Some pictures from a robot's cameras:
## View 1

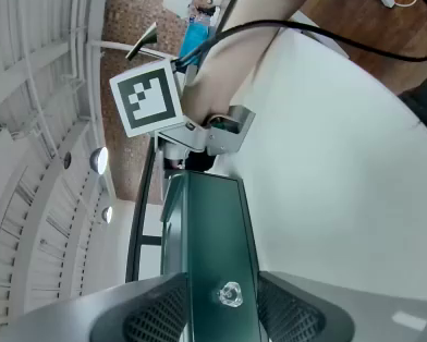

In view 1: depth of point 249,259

12.8 cm

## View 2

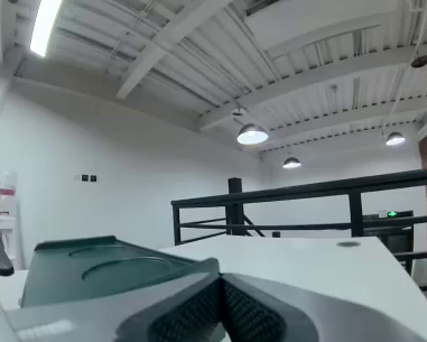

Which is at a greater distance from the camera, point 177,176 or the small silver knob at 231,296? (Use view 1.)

point 177,176

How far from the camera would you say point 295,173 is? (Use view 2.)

479.9 cm

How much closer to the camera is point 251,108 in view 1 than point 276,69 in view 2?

210.4 cm

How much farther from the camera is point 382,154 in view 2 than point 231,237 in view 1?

321.1 cm

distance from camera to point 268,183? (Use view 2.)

530.6 cm

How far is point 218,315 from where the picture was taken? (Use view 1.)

9.2 cm

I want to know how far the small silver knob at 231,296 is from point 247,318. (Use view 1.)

2.2 cm

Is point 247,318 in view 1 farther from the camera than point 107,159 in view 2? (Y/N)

N

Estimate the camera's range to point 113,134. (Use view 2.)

233.6 cm

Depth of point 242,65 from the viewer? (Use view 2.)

229.2 cm

